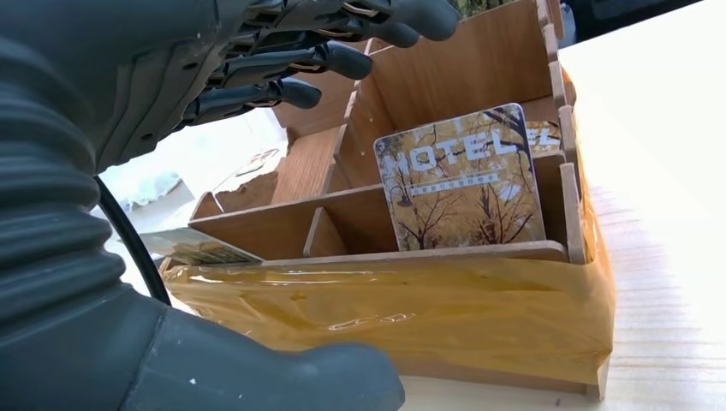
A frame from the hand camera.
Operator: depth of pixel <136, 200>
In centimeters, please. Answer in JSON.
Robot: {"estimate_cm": 80.5}
